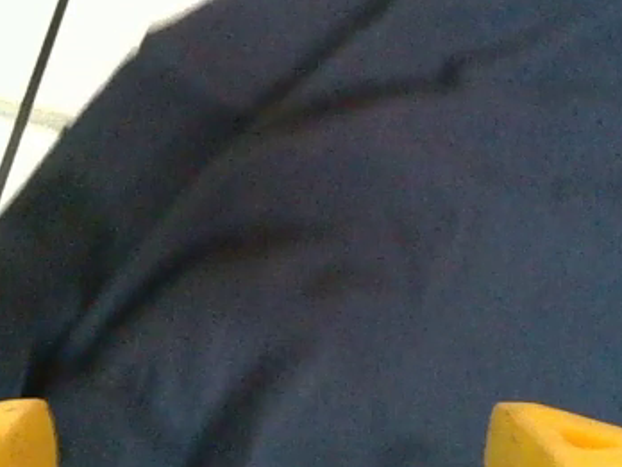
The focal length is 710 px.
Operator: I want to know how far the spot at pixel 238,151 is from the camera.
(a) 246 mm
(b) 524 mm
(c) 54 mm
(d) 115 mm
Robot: (a) 246 mm
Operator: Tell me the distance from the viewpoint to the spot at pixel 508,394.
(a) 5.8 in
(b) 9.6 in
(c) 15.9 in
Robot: (b) 9.6 in
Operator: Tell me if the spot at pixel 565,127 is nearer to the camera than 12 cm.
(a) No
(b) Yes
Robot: (a) No
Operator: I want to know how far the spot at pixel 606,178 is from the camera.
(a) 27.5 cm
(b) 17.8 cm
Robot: (a) 27.5 cm
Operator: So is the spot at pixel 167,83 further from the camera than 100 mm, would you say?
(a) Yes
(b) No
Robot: (a) Yes
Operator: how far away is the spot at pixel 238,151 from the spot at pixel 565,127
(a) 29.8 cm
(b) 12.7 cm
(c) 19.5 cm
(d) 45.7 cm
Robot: (b) 12.7 cm
